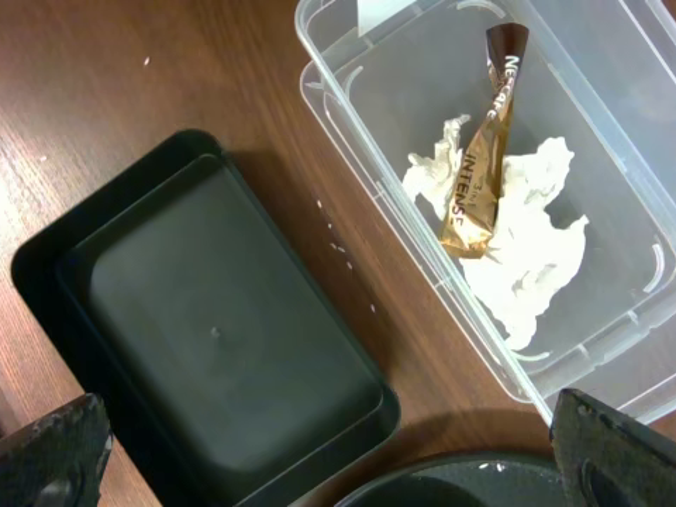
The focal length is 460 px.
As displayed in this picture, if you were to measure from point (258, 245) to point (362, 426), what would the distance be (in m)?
0.166

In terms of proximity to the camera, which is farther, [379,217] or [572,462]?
[379,217]

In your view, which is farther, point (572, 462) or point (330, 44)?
point (330, 44)

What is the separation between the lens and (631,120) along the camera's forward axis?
344mm

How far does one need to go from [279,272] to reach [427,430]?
173 mm

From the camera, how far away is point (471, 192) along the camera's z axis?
0.333m

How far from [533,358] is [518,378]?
0.104 metres

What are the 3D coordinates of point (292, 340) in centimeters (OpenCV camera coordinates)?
(-3.7, 6.9, 36.7)

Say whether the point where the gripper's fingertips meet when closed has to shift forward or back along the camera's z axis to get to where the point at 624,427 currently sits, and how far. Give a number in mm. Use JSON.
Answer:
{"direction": "back", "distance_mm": 21}

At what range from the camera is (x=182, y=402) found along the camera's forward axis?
0.369 meters

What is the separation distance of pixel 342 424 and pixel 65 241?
0.266 metres

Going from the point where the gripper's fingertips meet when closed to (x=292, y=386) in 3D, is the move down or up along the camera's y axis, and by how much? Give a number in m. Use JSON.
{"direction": "down", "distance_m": 0.073}

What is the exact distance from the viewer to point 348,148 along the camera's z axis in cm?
36.9

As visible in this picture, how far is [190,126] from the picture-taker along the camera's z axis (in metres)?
0.374

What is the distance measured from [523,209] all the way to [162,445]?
0.335m

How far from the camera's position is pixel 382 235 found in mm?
369

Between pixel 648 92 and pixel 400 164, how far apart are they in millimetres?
176

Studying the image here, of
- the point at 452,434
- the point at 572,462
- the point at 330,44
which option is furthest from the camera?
the point at 452,434

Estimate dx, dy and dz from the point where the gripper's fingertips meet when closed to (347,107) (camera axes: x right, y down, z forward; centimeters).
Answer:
(0.7, -12.4, 18.8)

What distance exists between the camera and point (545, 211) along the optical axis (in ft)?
1.191

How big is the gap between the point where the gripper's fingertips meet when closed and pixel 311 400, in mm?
284

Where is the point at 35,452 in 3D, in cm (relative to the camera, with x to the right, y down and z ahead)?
(-4.8, 3.2, 7.2)

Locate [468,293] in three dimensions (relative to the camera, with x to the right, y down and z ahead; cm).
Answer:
(8.9, 2.8, 31.5)

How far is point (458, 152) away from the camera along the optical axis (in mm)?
340

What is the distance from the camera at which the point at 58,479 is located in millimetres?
79

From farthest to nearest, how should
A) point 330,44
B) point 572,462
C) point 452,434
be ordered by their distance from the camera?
point 452,434 → point 330,44 → point 572,462
